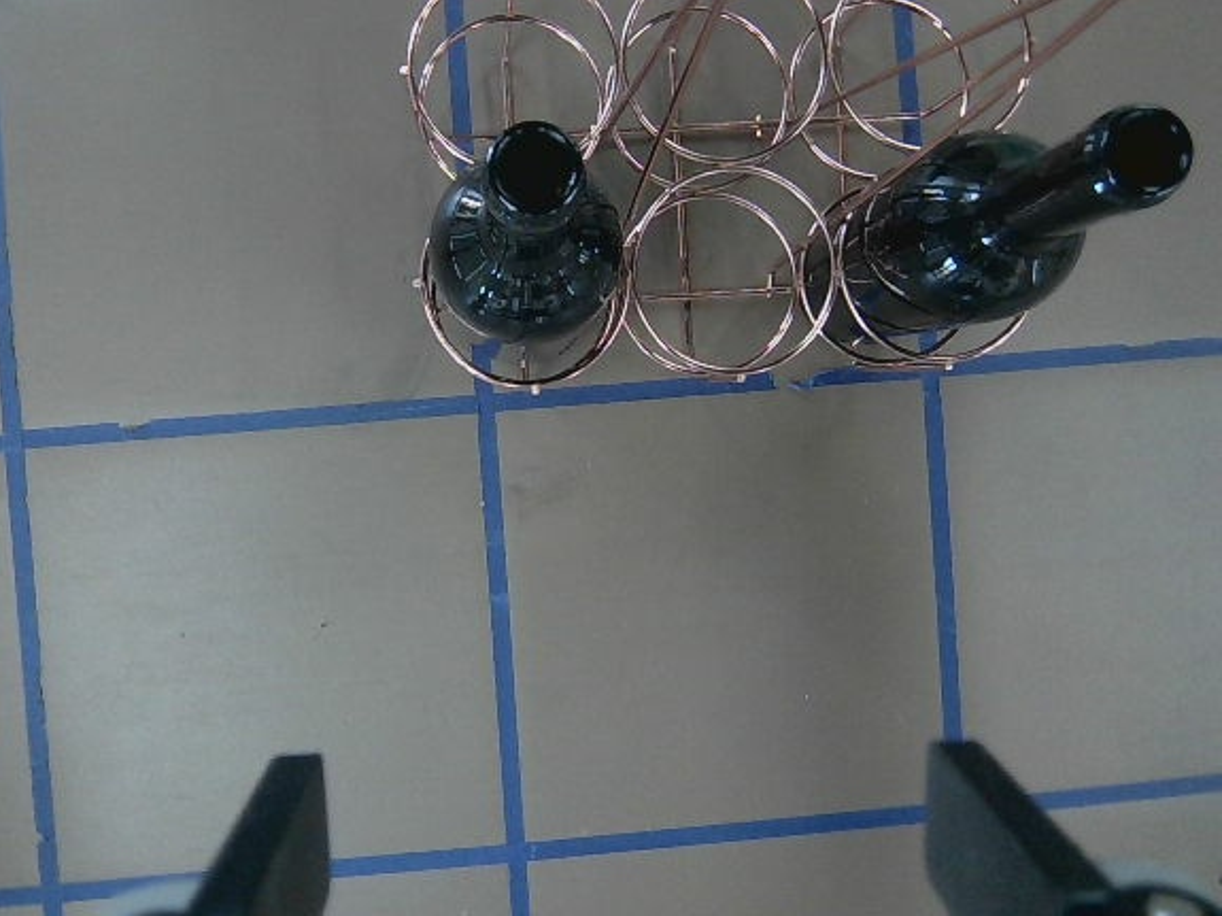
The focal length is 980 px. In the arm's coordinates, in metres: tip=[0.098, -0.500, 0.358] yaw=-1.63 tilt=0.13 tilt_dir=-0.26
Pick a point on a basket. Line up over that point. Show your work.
Basket: at (713, 302)
Spot straight below the gripper: (555, 542)
Error right in the picture ≈ 0.085 m
Error up in the picture ≈ 0.125 m
Picture right, in the arm's axes = (cos(yaw), sin(yaw)) = (cos(-1.63), sin(-1.63)) = (-0.059, -0.998)
Picture up, in the arm's axes = (-sin(yaw), cos(yaw)) = (0.998, -0.059)
Move = error right · picture right + error up · picture up = 0.085 · (-0.059, -0.998) + 0.125 · (0.998, -0.059) = (0.120, -0.092) m
Target = tip + move = (0.098, -0.500) + (0.120, -0.092) = (0.218, -0.592) m
Length of the move = √(0.120² + (-0.092)²) = 0.151 m
Lined up before the move (within 0.02 m)? 0.151 ≥ 0.02, so no
